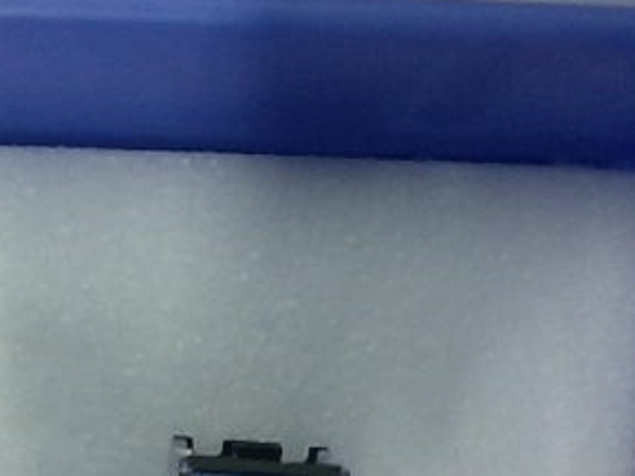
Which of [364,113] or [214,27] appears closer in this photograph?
[214,27]

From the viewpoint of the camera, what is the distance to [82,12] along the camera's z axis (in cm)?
14.3

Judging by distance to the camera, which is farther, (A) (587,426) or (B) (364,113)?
(A) (587,426)

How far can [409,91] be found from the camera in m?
0.170

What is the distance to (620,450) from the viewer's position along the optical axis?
0.657ft

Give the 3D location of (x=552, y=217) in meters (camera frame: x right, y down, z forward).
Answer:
(0.043, -0.004, 0.194)

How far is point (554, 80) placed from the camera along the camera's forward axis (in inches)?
6.67

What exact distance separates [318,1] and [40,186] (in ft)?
0.208

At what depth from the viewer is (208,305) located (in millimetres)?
186

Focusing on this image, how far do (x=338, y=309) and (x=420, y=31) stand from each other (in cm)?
5.8

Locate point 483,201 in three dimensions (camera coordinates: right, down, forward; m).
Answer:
(0.030, -0.007, 0.192)

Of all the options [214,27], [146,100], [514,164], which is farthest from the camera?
[514,164]

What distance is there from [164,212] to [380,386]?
5.2 cm

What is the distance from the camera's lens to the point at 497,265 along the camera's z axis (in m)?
0.193

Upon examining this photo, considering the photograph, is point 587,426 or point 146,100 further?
point 587,426

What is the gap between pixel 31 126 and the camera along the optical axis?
0.580 ft

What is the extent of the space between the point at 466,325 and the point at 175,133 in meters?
0.064

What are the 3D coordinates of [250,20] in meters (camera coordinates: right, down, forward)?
(-0.010, -0.031, 0.147)

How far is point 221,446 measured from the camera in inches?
7.42

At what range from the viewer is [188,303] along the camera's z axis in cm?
18.5

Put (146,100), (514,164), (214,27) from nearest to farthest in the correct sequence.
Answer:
(214,27)
(146,100)
(514,164)

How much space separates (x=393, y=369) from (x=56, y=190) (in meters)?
0.070
